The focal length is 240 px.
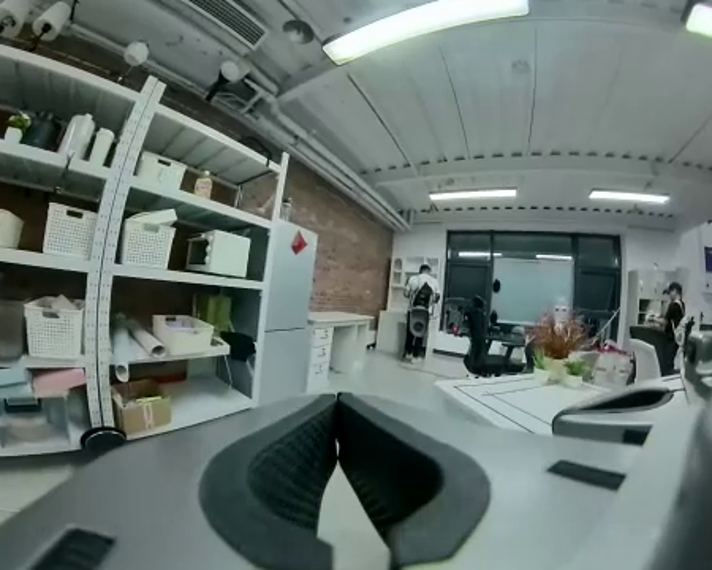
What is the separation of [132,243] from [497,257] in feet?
17.328

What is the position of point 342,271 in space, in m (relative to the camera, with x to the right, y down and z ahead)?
(-0.199, -0.202, 3.559)

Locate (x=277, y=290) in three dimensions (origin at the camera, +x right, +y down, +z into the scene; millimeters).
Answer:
(-575, 42, 1693)

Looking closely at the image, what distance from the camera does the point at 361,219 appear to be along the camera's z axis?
3983mm

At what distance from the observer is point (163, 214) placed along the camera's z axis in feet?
3.045

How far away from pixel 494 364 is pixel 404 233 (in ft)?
11.372

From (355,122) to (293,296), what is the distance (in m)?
2.027

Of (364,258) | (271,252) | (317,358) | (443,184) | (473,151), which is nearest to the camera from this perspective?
(271,252)

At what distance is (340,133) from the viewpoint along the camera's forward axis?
8.389 feet

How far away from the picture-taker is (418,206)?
15.201 feet

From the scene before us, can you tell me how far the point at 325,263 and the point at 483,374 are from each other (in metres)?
2.330

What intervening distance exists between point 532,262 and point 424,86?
12.674 ft

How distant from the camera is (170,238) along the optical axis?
3.200ft

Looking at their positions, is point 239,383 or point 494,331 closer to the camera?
point 239,383

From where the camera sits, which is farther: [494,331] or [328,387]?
[494,331]

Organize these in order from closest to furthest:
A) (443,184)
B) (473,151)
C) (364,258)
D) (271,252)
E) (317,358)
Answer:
(271,252)
(317,358)
(473,151)
(443,184)
(364,258)

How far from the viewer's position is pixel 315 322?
7.313 ft

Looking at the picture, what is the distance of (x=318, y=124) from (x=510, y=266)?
4.189 m

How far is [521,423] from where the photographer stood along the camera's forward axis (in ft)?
1.423

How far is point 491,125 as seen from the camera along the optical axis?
206.6cm

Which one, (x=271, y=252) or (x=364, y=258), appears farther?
(x=364, y=258)

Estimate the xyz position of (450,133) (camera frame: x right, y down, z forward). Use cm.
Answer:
(108.4, -167.8, 234.0)

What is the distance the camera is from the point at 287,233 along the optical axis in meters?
1.722
